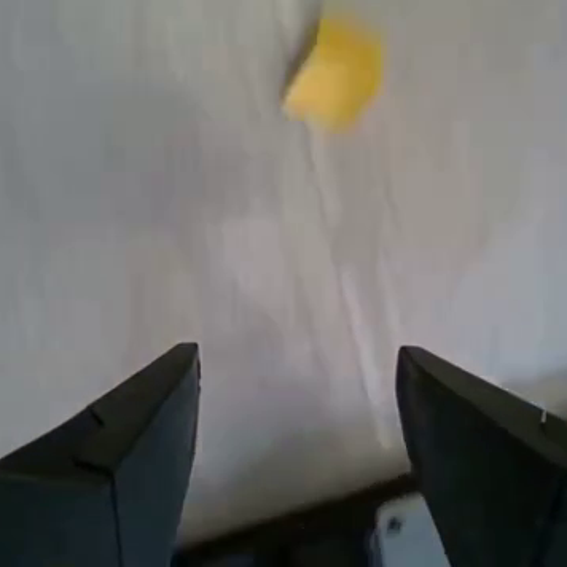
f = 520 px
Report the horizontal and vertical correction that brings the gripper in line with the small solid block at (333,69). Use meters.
0.021m to the right and 0.062m up.
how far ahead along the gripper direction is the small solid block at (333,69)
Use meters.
0.123m.
